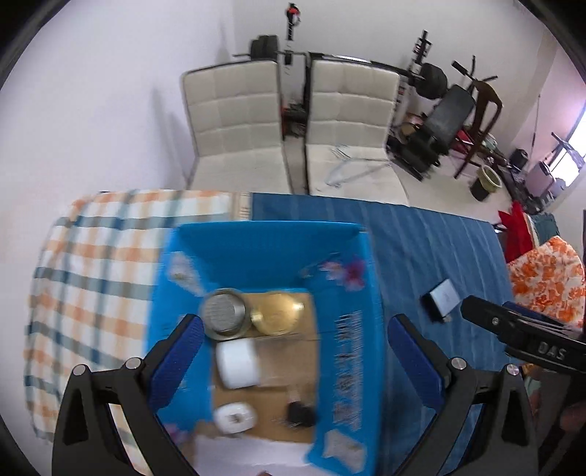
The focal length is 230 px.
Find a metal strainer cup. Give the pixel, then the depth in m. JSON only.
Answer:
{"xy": [224, 317], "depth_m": 0.266}

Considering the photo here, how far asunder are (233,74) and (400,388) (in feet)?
3.465

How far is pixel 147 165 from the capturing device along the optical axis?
2.449 ft

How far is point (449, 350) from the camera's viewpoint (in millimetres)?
300

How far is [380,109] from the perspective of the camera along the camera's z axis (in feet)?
2.643

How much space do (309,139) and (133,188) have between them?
78.3 centimetres

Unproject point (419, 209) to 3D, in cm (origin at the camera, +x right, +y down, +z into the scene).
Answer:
(27.5, -8.6, 43.2)

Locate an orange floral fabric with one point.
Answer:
[549, 278]

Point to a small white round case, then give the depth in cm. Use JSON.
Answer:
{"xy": [234, 417], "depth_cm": 23.2}

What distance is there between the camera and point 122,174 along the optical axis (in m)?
0.595

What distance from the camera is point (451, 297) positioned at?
0.321 meters

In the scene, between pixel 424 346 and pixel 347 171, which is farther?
pixel 347 171

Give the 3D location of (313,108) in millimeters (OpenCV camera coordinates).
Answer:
(78, -591, 806)

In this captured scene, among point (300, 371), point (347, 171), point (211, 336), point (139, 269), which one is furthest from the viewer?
point (347, 171)

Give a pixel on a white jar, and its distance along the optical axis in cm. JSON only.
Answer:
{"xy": [238, 363], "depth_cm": 23.8}

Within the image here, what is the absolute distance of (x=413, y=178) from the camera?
151.1 cm

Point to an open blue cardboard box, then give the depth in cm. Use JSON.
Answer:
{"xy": [370, 311], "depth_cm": 23.2}

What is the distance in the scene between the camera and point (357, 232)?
0.270 metres

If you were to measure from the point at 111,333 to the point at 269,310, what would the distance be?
0.314 metres

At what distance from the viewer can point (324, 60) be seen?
636 millimetres

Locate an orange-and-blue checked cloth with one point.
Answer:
(95, 264)

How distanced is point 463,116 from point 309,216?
178.1cm

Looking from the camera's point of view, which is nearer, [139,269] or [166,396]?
[166,396]
